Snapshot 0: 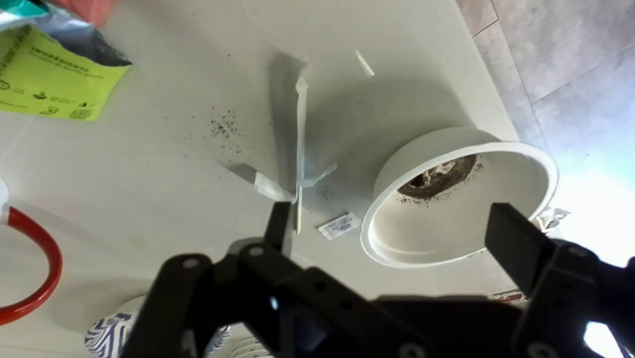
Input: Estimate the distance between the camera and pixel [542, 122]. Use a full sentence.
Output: The camera is separated from pixel [542, 122] by 1.537m.
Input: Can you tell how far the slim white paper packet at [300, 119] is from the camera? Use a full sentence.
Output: The z-distance from the camera to the slim white paper packet at [300, 119] is 0.252m.
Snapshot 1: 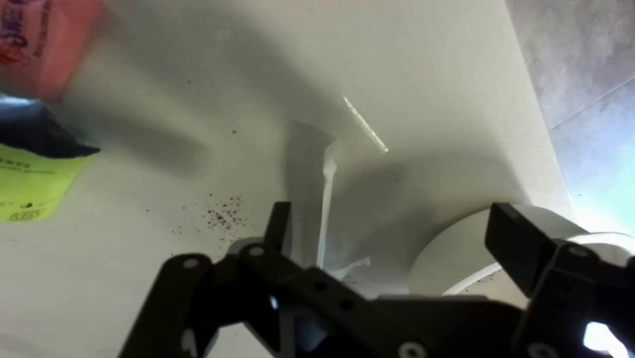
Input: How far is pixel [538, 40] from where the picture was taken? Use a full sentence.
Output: The distance from the camera to pixel [538, 40] is 1.153m.
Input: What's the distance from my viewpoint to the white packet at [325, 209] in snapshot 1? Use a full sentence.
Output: The white packet at [325, 209] in snapshot 1 sits 0.205m from the camera.
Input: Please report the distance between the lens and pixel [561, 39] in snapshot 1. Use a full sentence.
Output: Pixel [561, 39] in snapshot 1 is at a depth of 1.166m.
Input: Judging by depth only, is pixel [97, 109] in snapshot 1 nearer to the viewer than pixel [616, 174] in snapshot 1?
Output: yes
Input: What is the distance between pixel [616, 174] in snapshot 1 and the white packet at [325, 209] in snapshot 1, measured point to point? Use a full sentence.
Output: The real-world distance between pixel [616, 174] in snapshot 1 and the white packet at [325, 209] in snapshot 1 is approximately 2.015m.
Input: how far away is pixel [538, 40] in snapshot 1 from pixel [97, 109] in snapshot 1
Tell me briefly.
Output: Straight-line distance, pixel [97, 109] in snapshot 1 to pixel [538, 40] in snapshot 1: 1.341m.
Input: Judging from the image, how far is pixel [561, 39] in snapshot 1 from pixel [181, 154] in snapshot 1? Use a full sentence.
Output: Pixel [181, 154] in snapshot 1 lies at a distance from pixel [561, 39] in snapshot 1 of about 1.377m.
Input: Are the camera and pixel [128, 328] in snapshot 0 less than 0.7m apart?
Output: yes
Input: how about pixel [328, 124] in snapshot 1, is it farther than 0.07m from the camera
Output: yes
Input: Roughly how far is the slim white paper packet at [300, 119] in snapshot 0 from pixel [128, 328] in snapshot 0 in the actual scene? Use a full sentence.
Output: The 3D distance between the slim white paper packet at [300, 119] in snapshot 0 and pixel [128, 328] in snapshot 0 comes to 0.300m.
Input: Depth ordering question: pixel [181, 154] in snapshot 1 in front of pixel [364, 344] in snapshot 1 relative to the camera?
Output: no
